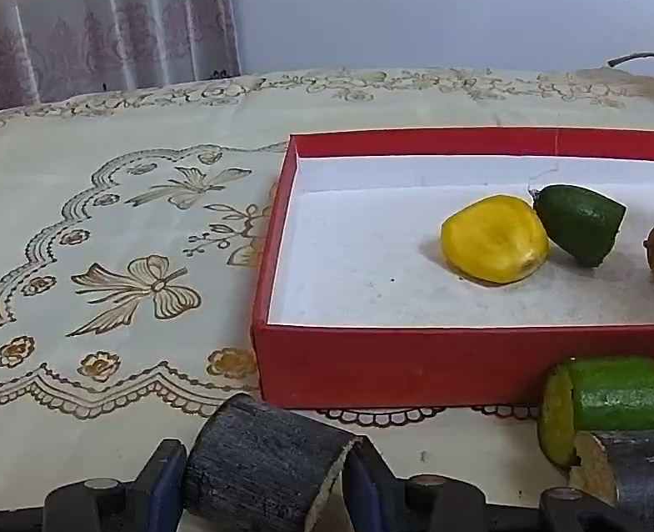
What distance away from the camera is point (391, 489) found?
0.105 m

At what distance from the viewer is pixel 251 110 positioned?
20.39 inches

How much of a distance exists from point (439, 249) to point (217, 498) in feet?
0.614

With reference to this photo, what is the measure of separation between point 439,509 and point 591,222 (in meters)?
0.199

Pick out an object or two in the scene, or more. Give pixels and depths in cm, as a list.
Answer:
- red tray [521, 354]: 18.5 cm
- green fruit wedge [581, 223]: 25.6 cm
- dark sugarcane chunk [267, 485]: 12.8 cm
- green sugarcane chunk [612, 400]: 16.1 cm

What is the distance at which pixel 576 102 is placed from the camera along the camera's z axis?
52.7 centimetres

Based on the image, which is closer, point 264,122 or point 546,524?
point 546,524

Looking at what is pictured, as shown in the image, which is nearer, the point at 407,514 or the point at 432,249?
the point at 407,514

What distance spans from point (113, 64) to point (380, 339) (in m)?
1.110

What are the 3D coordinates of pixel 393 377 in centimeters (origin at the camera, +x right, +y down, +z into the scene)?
(2.1, 3.5, 19.4)

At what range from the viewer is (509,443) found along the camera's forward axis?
188mm

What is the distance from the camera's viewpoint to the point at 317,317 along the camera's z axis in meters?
0.249

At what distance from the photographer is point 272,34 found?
4.333 ft

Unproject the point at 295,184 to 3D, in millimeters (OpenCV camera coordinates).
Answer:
(-17, -45, 345)

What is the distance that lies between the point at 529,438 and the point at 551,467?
0.53 inches

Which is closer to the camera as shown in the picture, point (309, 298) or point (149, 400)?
point (149, 400)

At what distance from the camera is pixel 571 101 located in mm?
535

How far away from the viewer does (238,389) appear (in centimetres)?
21.3
